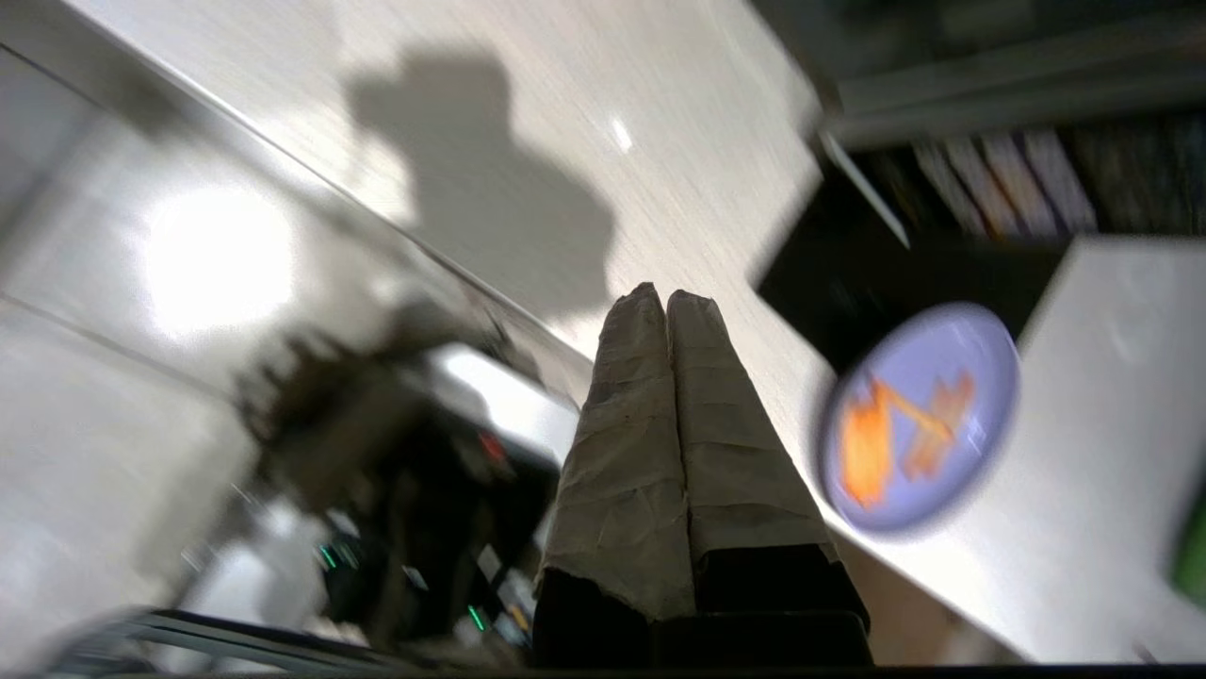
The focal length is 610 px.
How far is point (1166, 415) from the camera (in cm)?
78.7
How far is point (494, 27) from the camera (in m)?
0.301
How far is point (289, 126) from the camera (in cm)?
26.9
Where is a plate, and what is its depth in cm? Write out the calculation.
Pixel: (918, 416)
Endpoints: (831, 504), (1008, 331)
Size in pixels = sqrt((1008 - 831)^2 + (504 - 331)^2) = 248 px
Actual size ≈ 20.4 cm
Depth = focal length * actual size / size in pixels = 610 * 20.4 / 248 = 50.2 cm
